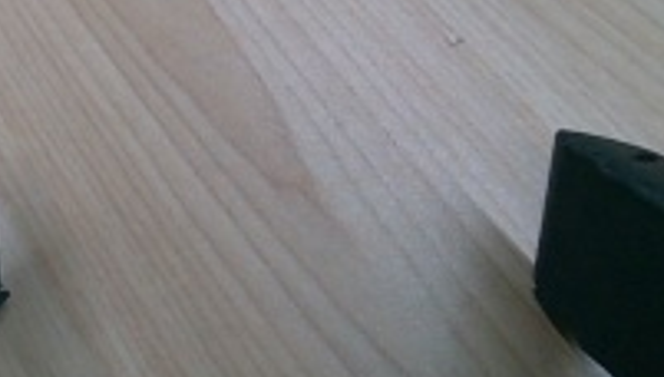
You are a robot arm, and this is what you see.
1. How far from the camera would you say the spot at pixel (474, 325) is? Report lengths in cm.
10.5cm
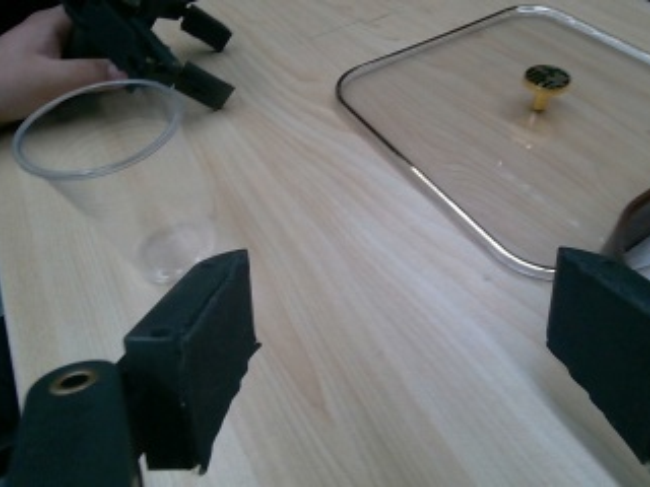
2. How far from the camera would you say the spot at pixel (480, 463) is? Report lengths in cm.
18.3cm
